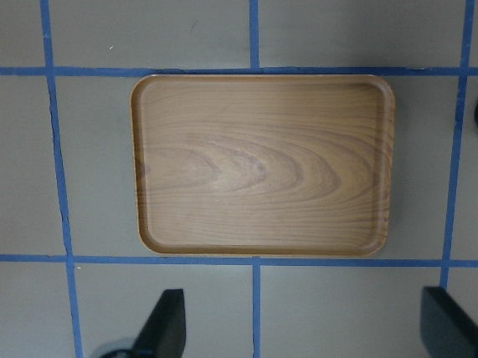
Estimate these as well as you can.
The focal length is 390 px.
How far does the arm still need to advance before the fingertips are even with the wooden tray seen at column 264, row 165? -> 12 in in the pointing direction.
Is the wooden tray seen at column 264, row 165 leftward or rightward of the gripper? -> Easy: left.
